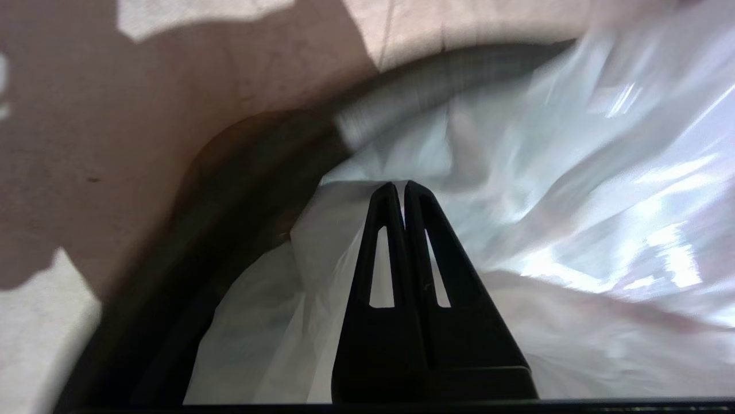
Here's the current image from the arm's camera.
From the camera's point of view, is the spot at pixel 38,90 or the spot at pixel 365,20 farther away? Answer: the spot at pixel 365,20
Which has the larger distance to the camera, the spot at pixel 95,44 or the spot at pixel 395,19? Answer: the spot at pixel 395,19
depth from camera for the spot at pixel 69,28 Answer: approx. 24.3 centimeters
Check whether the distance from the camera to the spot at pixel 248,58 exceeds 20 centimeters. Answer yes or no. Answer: yes
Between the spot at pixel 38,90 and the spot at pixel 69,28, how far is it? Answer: approx. 4.7 centimeters
